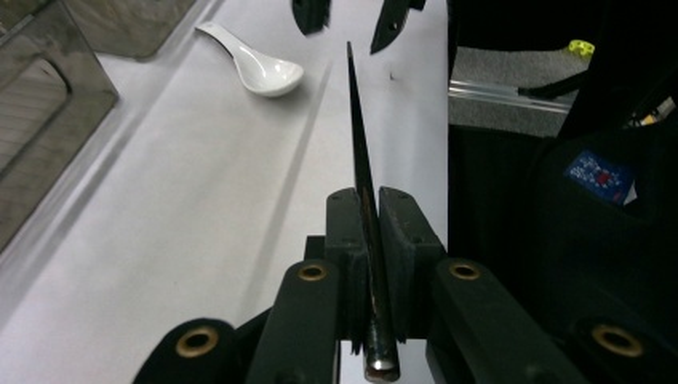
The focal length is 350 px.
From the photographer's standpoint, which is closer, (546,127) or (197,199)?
(197,199)

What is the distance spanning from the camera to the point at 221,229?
0.202m

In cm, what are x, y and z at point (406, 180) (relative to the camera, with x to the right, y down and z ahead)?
(4.4, -0.8, 22.7)

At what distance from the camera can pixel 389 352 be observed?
0.074 meters

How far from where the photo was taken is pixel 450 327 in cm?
6.2

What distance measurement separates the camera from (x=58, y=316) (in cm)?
17.3

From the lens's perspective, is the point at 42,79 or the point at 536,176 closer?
the point at 42,79

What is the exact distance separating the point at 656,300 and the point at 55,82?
1.230ft

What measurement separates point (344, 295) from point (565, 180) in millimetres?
255

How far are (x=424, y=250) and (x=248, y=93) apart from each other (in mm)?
225

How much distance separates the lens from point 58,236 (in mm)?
195

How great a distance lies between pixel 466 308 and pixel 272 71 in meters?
0.247

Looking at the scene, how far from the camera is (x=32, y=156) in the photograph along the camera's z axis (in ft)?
0.630

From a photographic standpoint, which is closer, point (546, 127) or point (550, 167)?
point (550, 167)

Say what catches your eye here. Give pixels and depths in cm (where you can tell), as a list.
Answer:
- white spoon (261, 68): 27.0 cm
- thin metal chopstick (360, 160)

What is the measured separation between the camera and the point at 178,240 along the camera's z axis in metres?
0.197

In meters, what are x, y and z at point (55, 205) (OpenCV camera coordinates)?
(-0.169, 0.008, 0.205)

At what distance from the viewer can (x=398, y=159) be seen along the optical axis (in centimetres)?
23.6
